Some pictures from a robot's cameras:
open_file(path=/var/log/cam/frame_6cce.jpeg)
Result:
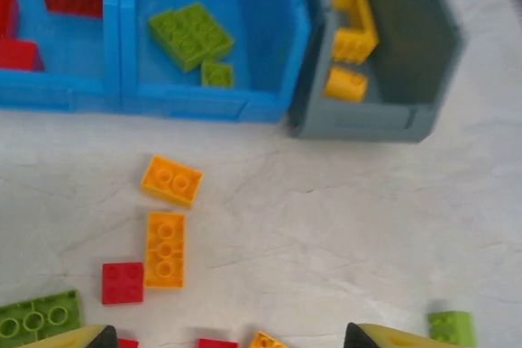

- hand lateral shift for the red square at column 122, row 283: Left: 3 inches.
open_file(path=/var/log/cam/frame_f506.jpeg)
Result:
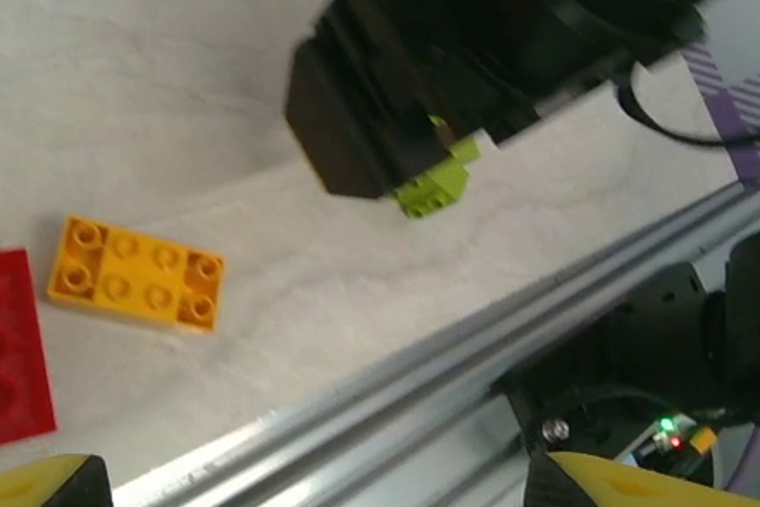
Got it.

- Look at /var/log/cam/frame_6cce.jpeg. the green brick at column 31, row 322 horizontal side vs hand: Left.
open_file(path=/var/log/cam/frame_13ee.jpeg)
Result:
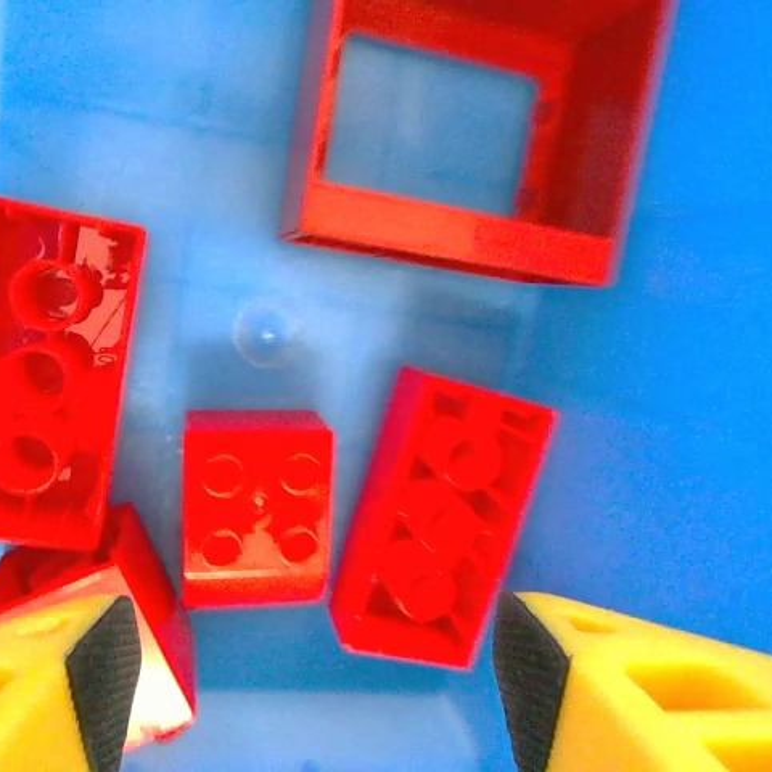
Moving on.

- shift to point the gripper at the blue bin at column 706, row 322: Right: 3 inches, up: 1 inch.
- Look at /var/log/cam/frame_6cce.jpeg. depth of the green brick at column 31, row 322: 10 inches.
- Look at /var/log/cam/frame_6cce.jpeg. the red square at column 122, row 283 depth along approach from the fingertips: 6 inches.
